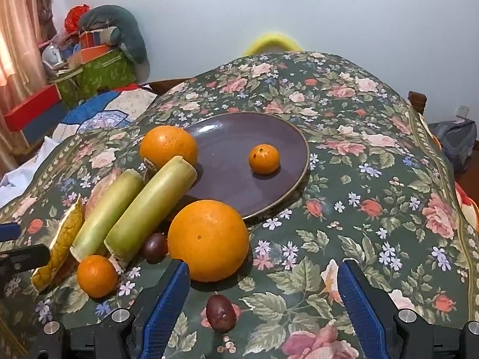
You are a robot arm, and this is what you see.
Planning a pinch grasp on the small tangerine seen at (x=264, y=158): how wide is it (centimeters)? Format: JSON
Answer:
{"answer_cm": 3.3}
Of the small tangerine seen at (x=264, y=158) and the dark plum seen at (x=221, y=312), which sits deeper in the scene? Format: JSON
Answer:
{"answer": "small tangerine"}
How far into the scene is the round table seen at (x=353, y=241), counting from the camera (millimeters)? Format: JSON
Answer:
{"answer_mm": 213}
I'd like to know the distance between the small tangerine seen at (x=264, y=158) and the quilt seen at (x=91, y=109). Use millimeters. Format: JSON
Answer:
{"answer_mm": 986}
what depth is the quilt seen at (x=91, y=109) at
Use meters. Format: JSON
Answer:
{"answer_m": 0.850}
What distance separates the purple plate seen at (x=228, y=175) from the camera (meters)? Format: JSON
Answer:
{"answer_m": 0.287}
